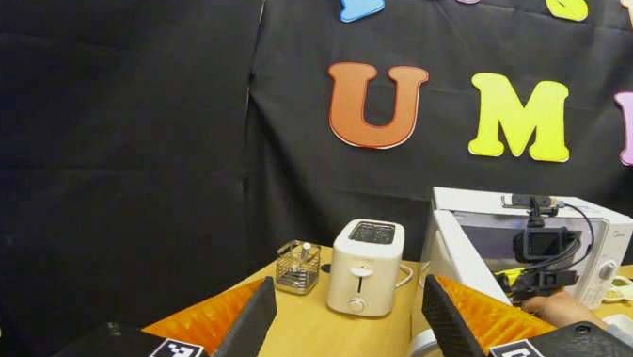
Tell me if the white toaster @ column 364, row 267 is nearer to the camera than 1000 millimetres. Yes
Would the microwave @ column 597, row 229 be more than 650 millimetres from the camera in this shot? No
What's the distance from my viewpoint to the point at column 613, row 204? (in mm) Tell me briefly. Roughly 622 millimetres.
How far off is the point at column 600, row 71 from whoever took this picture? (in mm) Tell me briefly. About 608 millimetres.
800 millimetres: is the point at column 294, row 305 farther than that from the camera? No
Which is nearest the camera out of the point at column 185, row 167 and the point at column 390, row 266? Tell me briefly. The point at column 390, row 266 is in front.
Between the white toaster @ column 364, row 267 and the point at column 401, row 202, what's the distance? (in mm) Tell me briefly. That's roughly 460 millimetres.
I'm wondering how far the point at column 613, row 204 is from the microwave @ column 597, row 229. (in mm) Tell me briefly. 538 millimetres
